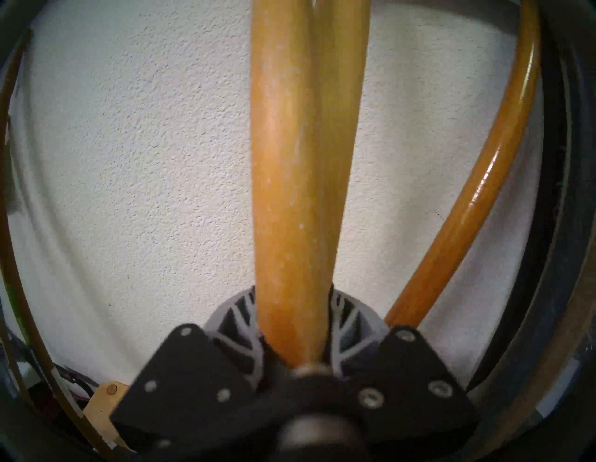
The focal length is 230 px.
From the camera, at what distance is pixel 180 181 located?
0.242 metres

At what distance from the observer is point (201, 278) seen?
0.286m

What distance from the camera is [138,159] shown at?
23.5 centimetres

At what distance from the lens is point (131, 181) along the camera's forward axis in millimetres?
245

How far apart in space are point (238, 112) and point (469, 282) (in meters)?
0.335

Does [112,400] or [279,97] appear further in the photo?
[112,400]

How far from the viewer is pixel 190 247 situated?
0.271 m

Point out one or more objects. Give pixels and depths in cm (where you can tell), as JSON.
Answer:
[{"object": "speckled stick", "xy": [284, 161], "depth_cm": 7.0}, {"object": "plain stick", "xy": [342, 96]}]

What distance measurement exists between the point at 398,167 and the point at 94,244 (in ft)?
1.316

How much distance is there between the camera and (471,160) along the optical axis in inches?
8.27

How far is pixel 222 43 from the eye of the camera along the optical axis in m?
0.190

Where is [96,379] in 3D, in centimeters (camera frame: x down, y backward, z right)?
(38.8, -44.3, -50.5)

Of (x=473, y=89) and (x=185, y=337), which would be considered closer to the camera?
(x=185, y=337)

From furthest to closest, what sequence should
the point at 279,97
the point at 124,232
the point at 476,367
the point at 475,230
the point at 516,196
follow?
1. the point at 476,367
2. the point at 124,232
3. the point at 516,196
4. the point at 475,230
5. the point at 279,97

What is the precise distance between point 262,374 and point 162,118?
0.254 meters

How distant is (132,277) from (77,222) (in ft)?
0.371

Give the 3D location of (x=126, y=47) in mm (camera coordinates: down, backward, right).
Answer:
(-192, -190, -180)

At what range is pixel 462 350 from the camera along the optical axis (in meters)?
0.306
